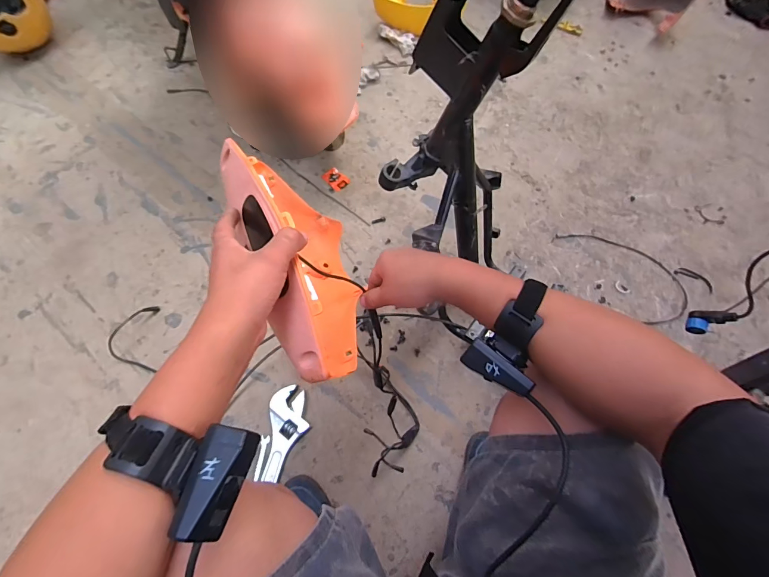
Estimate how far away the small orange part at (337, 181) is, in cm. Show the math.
Edges: (328, 170), (344, 188)
Real size ≈ 6.6 cm
Size in the image = √((344 - 328)² + (188 - 170)²) = 24 px
Focal length ≈ 370 px
Distance = focal length · real size / size in the image = 370 · 6.6 / 24 = 101.8 cm
